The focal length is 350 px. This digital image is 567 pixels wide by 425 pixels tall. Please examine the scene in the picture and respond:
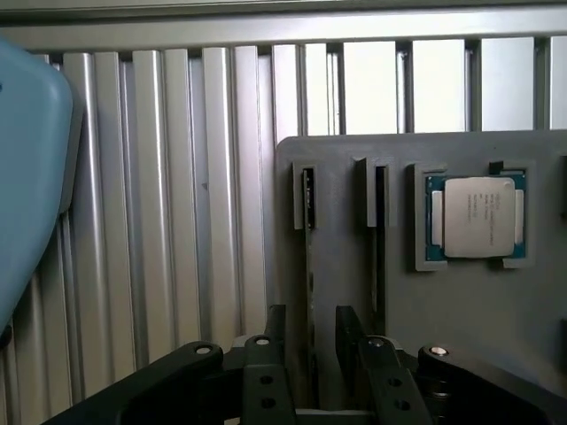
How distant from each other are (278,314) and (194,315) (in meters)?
0.09

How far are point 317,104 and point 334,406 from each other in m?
0.18

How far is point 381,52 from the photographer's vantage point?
0.660ft

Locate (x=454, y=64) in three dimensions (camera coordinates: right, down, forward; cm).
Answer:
(10.0, -8.9, 20.1)

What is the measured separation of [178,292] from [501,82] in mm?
227

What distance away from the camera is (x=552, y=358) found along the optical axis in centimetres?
20.0

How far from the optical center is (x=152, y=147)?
0.20 metres

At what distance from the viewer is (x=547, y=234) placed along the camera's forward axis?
0.645 feet

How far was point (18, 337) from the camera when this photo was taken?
0.684 feet

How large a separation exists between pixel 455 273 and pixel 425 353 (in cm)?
11.3

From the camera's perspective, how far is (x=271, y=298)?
0.685 feet

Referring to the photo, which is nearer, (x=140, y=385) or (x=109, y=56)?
(x=140, y=385)

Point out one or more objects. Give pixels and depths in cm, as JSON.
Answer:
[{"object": "processor chip", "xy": [479, 218], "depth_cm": 18.3}, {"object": "grey holder", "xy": [462, 310], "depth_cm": 19.9}, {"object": "table", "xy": [177, 194], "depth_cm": 20.6}, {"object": "ram", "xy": [307, 266], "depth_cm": 17.6}]

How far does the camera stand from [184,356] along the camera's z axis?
0.10 metres

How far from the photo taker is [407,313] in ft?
0.66

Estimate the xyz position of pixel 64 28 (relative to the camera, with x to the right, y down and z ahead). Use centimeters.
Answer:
(-12.8, -11.0, 20.1)

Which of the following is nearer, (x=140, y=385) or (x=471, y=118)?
(x=140, y=385)
